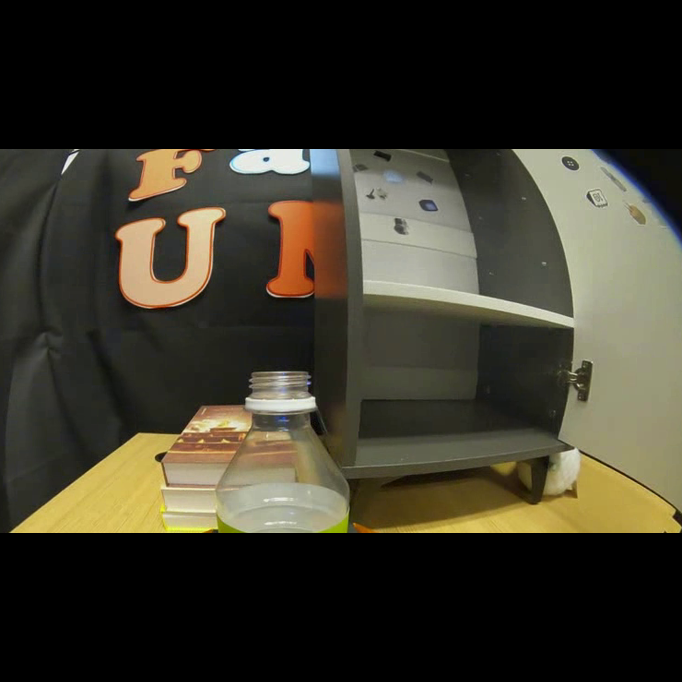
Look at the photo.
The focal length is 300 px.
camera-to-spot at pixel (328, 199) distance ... 39 cm.
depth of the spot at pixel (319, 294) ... 53 cm.
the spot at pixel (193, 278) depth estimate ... 66 cm.
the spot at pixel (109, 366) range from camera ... 65 cm.
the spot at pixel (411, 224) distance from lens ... 60 cm.
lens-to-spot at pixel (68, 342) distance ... 57 cm.
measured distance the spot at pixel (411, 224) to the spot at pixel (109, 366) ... 89 cm.
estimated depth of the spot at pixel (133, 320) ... 65 cm.
